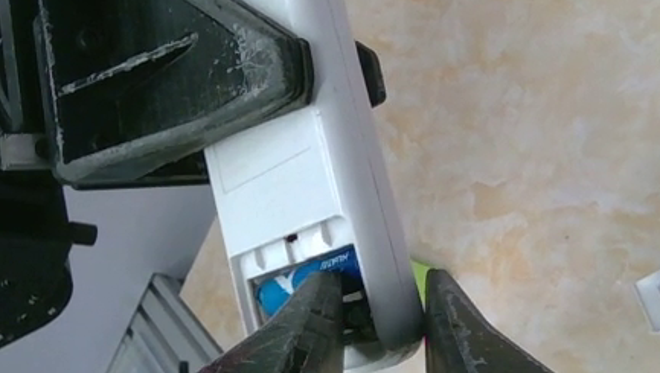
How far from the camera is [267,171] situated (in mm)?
160

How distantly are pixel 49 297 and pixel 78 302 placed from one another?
46.7cm

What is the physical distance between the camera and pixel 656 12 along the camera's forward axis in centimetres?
40.2

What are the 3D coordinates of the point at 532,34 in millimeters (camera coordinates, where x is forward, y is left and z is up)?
(474, -150, 112)

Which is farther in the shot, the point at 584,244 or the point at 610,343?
the point at 584,244

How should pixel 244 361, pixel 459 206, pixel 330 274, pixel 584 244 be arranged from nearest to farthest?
1. pixel 244 361
2. pixel 330 274
3. pixel 584 244
4. pixel 459 206

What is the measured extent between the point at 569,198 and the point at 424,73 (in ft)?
0.609

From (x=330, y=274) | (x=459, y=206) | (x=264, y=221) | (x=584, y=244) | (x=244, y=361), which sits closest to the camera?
(x=244, y=361)

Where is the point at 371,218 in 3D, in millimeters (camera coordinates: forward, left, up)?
(141, -9, -7)

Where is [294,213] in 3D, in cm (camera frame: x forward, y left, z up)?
(15.3, 0.8, -0.6)

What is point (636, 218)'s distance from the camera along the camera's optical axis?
14.72 inches

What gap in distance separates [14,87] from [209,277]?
1.696 ft

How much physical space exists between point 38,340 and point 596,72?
626 millimetres

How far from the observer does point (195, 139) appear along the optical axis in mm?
162

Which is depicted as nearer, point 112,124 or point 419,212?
point 112,124

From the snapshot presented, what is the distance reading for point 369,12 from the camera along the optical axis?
0.628m

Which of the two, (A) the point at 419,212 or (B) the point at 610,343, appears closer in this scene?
(B) the point at 610,343

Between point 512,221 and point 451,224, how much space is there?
0.052 metres

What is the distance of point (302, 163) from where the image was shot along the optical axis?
0.149 metres

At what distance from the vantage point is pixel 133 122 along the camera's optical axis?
182mm

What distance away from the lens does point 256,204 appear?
16.4 centimetres

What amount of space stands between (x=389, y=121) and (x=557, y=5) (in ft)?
0.553

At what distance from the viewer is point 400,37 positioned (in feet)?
1.920
